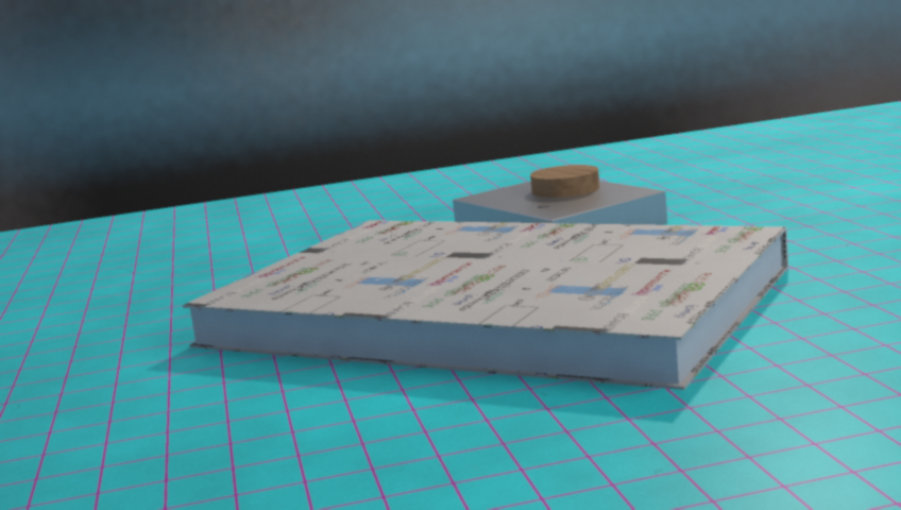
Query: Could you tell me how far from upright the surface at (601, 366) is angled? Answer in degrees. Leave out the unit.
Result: 0
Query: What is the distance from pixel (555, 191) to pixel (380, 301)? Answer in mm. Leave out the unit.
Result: 164
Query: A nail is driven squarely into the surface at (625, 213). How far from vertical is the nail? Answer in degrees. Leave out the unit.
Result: 90
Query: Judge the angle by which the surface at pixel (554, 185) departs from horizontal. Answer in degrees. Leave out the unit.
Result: 90
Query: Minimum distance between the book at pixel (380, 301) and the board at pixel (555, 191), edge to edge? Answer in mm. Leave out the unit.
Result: 9
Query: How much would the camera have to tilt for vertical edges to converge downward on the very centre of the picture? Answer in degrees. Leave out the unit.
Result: 76
